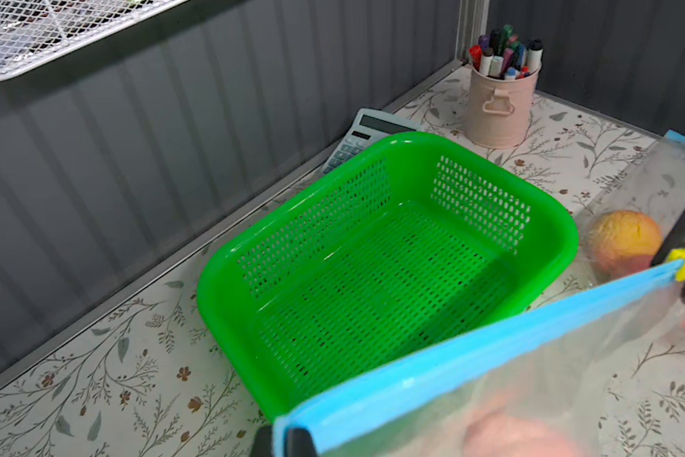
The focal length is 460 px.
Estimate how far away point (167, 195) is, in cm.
63.1
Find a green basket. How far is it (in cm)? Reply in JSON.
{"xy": [418, 247], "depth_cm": 60.1}
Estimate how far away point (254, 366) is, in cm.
43.2
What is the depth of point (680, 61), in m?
0.659
